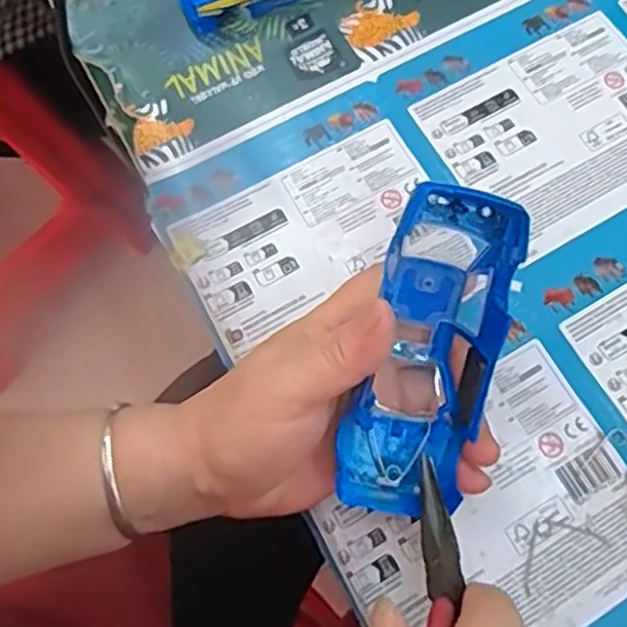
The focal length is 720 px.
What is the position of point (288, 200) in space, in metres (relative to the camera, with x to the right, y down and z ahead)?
(-0.012, -0.062, 0.376)

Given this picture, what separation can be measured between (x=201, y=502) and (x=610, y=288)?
0.216 meters

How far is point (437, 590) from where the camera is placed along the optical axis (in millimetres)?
276

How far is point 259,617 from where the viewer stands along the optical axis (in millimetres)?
519

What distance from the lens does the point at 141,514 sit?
1.035 ft

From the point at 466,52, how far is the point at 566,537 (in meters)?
0.255

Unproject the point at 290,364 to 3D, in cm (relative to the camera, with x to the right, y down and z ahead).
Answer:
(-0.8, 1.7, 28.1)

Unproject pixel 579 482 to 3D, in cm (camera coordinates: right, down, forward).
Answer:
(11.9, 7.2, 32.8)

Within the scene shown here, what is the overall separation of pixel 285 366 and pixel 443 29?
0.771ft

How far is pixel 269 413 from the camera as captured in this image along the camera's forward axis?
0.280 m

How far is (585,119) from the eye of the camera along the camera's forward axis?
37.4cm

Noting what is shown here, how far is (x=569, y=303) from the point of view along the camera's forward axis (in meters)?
0.351

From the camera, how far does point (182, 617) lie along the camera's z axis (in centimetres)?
53.0

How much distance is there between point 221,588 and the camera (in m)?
0.537

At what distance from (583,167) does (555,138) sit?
0.022 meters

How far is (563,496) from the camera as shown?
0.328 m

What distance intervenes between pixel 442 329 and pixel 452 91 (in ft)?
0.494
